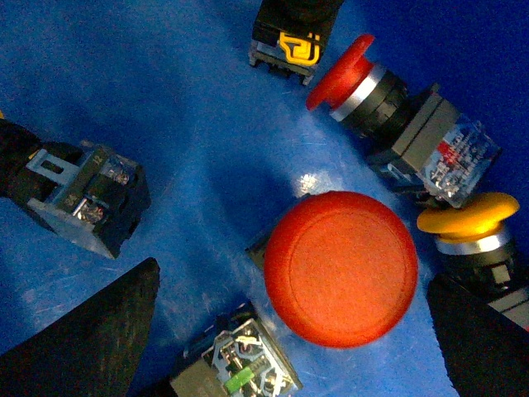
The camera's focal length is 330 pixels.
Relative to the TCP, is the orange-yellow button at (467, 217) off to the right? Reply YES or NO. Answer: YES
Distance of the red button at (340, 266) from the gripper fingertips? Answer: 2.7 centimetres
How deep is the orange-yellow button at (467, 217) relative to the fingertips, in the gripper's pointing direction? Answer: 3.0 centimetres
